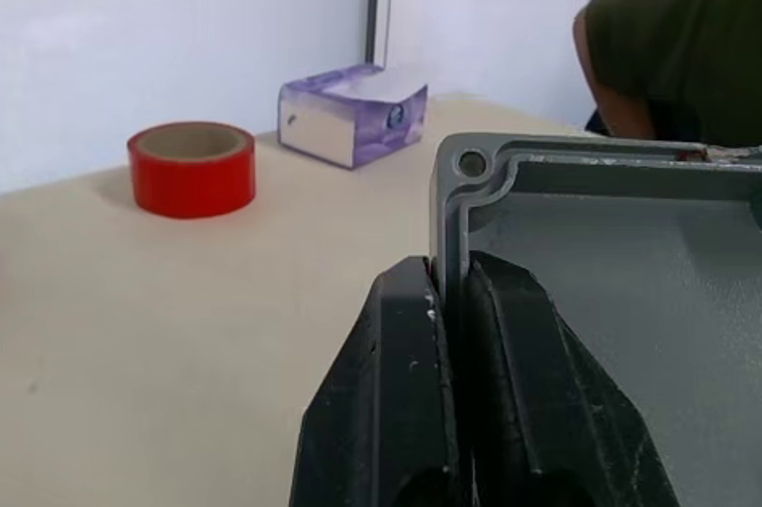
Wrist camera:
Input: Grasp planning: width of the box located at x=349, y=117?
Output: About 14.7cm.
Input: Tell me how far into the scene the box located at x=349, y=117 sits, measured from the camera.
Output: It's roughly 56.8cm from the lens.
